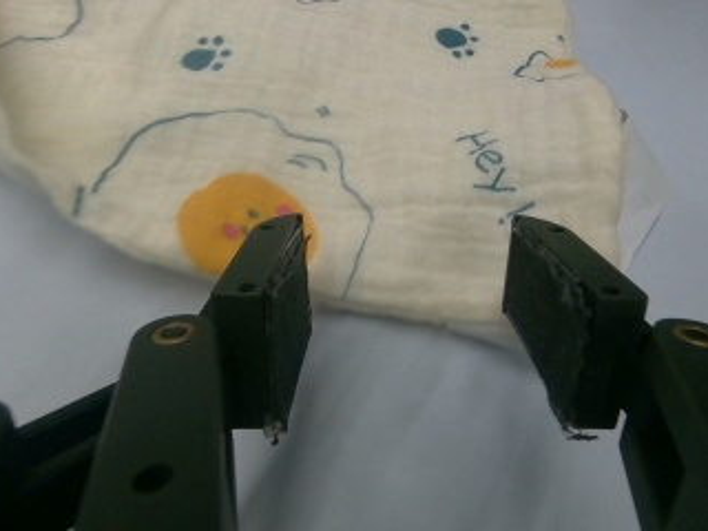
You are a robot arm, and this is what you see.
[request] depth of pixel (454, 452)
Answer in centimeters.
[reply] Approx. 11.3 cm.
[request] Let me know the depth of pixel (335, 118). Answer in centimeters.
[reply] Approx. 14.9 cm.
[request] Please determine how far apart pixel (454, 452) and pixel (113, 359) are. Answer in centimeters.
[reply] Approx. 8.5 cm.
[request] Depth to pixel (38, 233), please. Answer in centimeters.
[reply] Approx. 13.1 cm.
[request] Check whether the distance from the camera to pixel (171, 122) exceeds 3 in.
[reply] Yep.
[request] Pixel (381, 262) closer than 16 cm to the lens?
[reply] Yep.
